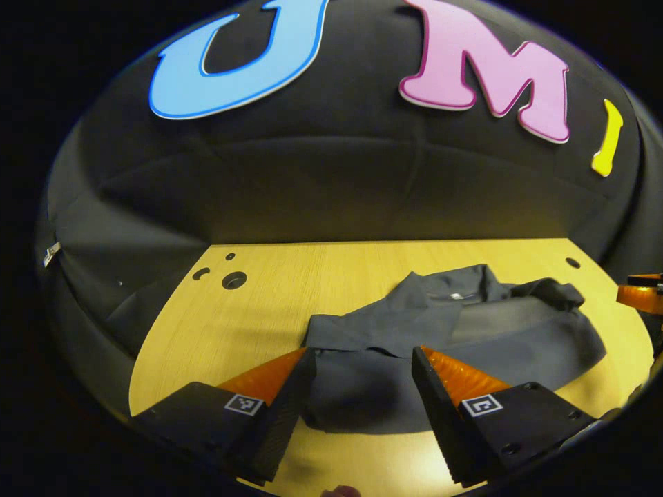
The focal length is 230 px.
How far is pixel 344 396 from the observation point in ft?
0.586

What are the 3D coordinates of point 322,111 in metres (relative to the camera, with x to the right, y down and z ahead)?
(-0.021, -0.210, 0.247)

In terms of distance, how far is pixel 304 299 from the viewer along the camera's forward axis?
1.150ft

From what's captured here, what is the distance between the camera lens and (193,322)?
1.020 ft

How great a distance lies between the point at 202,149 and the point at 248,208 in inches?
6.44

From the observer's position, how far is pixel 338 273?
39.6 cm

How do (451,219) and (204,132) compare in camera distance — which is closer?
(204,132)

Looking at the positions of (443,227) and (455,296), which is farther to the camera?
(443,227)

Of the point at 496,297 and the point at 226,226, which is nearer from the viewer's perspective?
the point at 496,297

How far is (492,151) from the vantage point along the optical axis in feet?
0.829

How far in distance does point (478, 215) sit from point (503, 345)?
30.3 cm

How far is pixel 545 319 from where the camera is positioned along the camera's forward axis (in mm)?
202

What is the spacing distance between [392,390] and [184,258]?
1.706 feet

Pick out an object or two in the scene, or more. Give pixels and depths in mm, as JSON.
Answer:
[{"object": "garment", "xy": [448, 331], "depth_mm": 238}, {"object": "counter", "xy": [255, 324], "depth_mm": 308}]

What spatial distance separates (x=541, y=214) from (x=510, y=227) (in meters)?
0.095

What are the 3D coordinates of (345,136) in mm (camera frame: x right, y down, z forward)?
(14, -181, 277)

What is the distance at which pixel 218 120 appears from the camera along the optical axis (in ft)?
0.821

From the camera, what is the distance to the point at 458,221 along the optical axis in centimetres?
39.9
